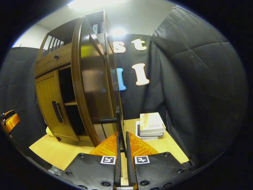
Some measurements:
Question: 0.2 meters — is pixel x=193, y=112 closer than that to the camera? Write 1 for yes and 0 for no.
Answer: 0

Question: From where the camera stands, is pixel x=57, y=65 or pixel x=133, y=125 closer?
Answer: Pixel x=57, y=65

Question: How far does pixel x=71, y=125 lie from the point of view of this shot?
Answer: 0.379 meters

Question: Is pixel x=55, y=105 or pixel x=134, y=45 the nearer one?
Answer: Pixel x=55, y=105

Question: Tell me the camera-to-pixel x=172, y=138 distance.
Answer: 0.454 meters

